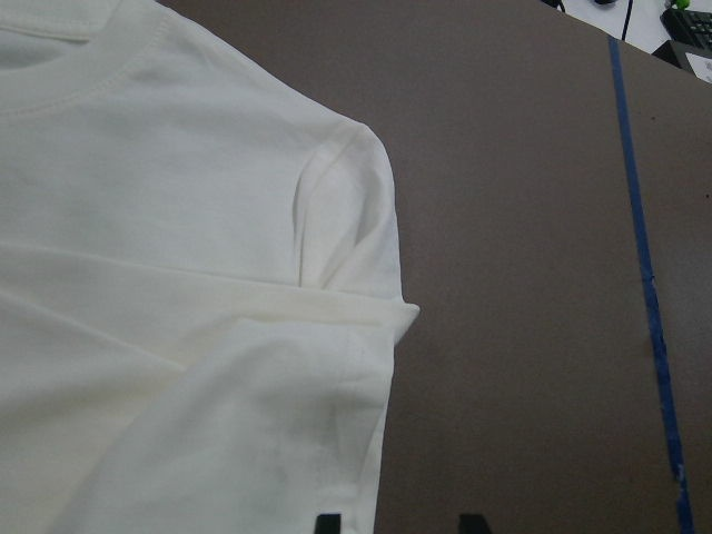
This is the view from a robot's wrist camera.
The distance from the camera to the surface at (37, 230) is 20 centimetres.
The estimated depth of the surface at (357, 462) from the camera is 21 centimetres.
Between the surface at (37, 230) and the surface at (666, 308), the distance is 34 centimetres.
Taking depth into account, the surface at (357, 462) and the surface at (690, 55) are 57 centimetres apart.
